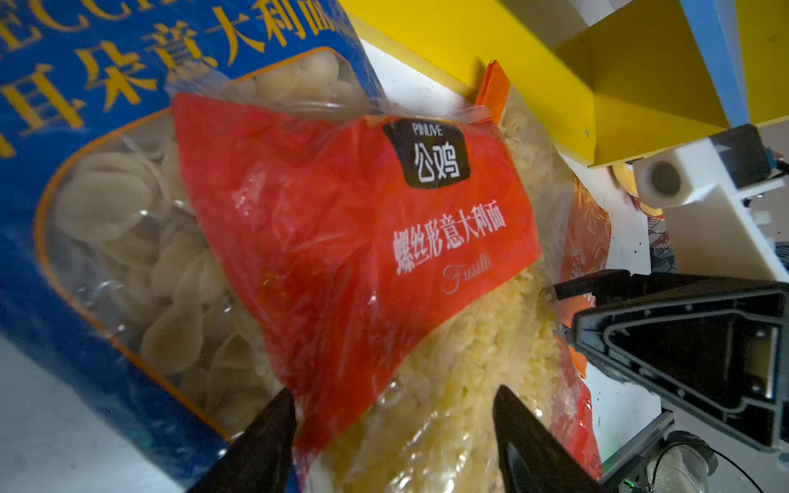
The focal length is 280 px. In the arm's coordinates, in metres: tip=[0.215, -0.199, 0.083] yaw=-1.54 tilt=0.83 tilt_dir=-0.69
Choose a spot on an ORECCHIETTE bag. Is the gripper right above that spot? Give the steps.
ORECCHIETTE bag: at (121, 309)
Spot straight below the gripper: (386, 398)
Gap right in the image ≈ -0.073 m
Gap up in the image ≈ 0.030 m
Image right, in the arm's axes = (cos(yaw), sin(yaw)) = (cos(-1.54), sin(-1.54)) = (0.031, -1.000)
Image up, in the arm's axes = (-sin(yaw), cos(yaw)) = (1.000, 0.031)
Move = gap right × image right + gap up × image up = -0.073 × (0.031, -1.000) + 0.030 × (1.000, 0.031) = (0.028, 0.074) m
Goal = tip + move = (0.215, -0.199) + (0.028, 0.074) = (0.243, -0.125) m
Distance to move = √(0.028² + 0.074²) = 0.079 m
Lined up (within 0.02 m)? 0.079 ≥ 0.02, so no
